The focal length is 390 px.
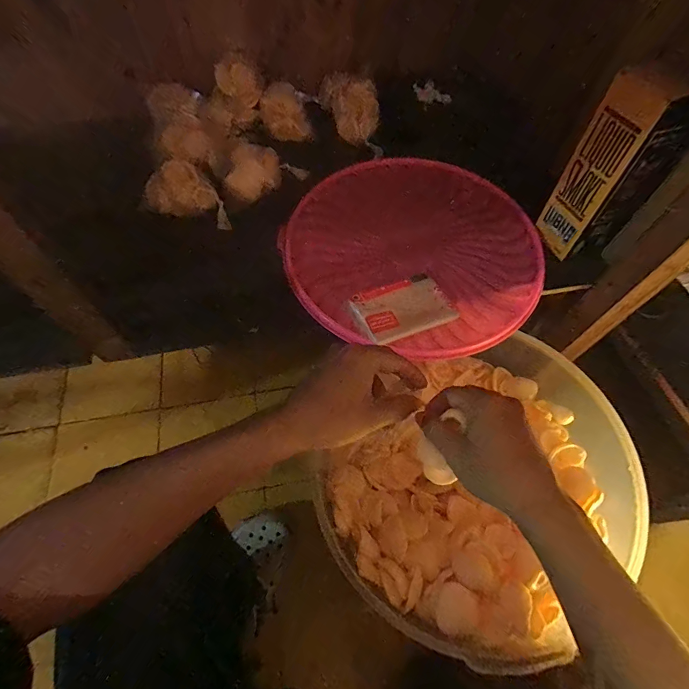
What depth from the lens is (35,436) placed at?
773mm

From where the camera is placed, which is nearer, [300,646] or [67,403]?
[300,646]

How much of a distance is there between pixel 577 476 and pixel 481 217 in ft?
1.176

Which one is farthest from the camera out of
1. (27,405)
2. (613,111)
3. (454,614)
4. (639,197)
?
(27,405)

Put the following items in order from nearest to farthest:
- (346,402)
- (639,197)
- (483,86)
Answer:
1. (346,402)
2. (639,197)
3. (483,86)

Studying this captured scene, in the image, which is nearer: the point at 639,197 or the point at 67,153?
the point at 639,197

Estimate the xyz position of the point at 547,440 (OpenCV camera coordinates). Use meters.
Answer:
(0.248, 0.117, 0.473)

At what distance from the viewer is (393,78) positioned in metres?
0.665

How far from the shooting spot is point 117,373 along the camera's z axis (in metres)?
0.814

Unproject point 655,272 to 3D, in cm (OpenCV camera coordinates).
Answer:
(34.0, -7.8, 42.4)

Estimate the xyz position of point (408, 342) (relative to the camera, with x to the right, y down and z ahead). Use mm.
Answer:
(73, -2, 447)

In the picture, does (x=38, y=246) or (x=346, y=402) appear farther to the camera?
(x=38, y=246)

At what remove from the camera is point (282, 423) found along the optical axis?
29.3 cm

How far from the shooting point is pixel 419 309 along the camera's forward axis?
1.530 feet

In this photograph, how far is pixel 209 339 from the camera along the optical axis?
854mm

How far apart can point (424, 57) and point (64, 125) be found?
0.593 m

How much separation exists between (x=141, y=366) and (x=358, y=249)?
22.38 inches

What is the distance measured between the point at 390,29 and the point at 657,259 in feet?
1.734

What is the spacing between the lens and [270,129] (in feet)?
2.008

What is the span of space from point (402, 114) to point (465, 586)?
0.723m

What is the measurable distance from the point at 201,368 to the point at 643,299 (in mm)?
791

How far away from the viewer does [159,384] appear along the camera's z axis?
836 millimetres

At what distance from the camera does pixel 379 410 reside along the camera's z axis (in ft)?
1.015
